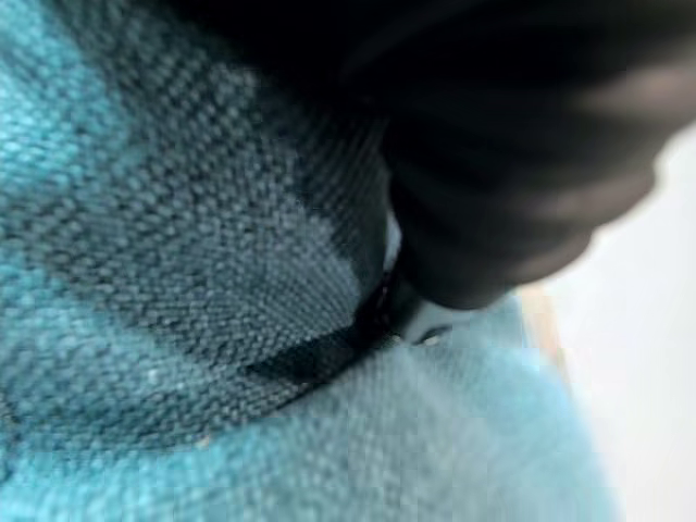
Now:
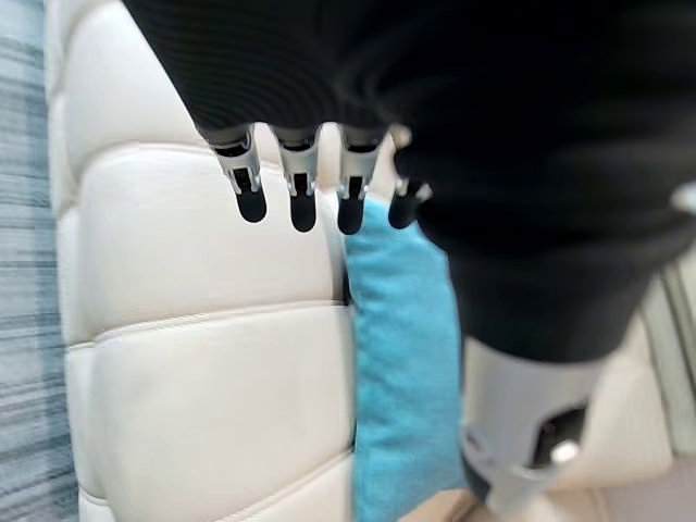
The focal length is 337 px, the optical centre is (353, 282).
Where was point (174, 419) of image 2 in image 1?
out of view
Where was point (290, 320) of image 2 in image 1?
out of view
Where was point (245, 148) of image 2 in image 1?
on the gripper
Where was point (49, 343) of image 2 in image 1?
out of view
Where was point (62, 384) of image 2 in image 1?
out of view
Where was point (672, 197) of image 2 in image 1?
moved
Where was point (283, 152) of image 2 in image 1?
moved
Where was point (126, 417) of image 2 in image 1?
out of view
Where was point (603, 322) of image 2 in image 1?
on the gripper
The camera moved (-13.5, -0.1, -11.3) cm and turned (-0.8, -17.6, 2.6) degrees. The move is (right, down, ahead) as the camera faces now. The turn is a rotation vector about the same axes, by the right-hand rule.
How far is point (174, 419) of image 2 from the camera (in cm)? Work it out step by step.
Same point in image 1: out of view, so can't triangulate
Estimated depth ≈ 30.6 cm
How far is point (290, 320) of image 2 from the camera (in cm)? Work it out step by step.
Same point in image 1: out of view, so can't triangulate
Estimated depth ≈ 40.0 cm
